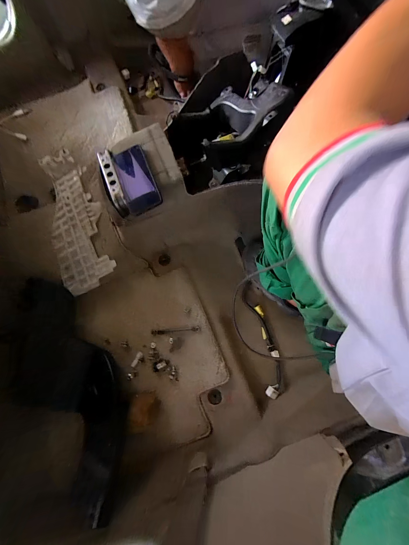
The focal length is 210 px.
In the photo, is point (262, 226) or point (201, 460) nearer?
point (262, 226)

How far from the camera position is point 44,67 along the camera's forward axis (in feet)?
2.56

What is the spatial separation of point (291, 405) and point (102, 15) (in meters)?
1.35

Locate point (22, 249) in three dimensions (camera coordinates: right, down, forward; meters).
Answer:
(-0.511, -0.064, 0.590)

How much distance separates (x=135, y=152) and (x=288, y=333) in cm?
59.5

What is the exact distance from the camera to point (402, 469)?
418 mm

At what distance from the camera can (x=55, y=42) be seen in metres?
0.77

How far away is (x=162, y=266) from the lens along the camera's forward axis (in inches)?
25.27

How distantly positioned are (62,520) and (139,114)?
1127 mm

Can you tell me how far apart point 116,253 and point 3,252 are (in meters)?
0.29

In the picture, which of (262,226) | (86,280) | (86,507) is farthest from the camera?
(86,280)

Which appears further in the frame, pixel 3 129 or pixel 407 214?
pixel 3 129

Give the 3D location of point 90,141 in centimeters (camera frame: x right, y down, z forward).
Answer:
(-40.6, -46.7, 75.0)

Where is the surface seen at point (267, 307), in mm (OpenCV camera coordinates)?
(181, 101, 608)

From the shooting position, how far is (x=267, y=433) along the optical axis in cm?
46.9

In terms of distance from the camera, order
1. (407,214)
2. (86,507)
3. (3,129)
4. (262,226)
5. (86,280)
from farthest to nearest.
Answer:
(3,129) → (86,280) → (86,507) → (262,226) → (407,214)

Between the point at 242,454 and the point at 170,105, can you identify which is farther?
the point at 170,105

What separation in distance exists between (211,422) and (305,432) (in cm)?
21.4

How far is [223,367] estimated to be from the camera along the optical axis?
1.783 feet

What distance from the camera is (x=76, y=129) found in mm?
765

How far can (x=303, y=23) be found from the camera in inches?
15.24

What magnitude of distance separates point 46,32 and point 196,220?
0.90 meters

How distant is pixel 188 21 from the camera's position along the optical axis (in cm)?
56.5
